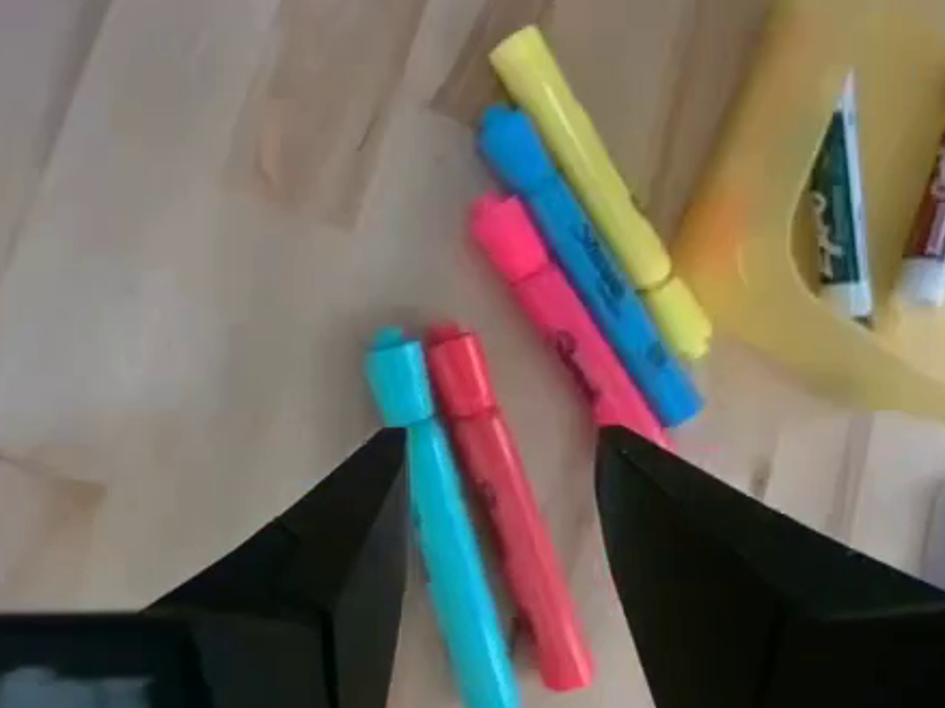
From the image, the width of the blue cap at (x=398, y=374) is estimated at 0.7 inches.
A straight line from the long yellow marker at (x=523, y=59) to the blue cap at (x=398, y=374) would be 4.3 inches long.
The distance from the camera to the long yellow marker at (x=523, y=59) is 8.8 inches.
